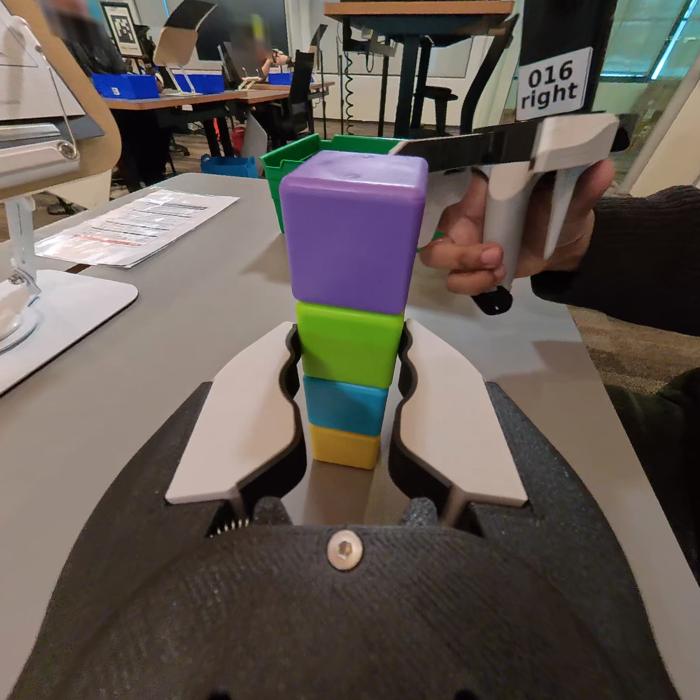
[request] Compute the depth difference, the yellow cube at (344, 447) minus the point at (187, 488).
[reply] 4 inches
[request] Compute the depth difference, the laminated sheet at (140, 223) minus the point at (681, 271).
[reply] 10 inches
[request] Compute the depth difference, the point at (180, 308) minus the point at (500, 546).
[reply] 10 inches
[request] Compute the depth difference, the green cube at (348, 341) minus the point at (260, 471).
[reply] 2 inches
[request] Compute the depth difference, the point at (615, 405) minus the point at (342, 513).
[reply] 5 inches
[request] How far would I have to move to get from the yellow cube at (344, 447) to the grey table at (189, 303) in a straight line?
[reply] 10 inches
[request] Depth of the grey table at (189, 303) from the viewer?
[reply] 13 inches
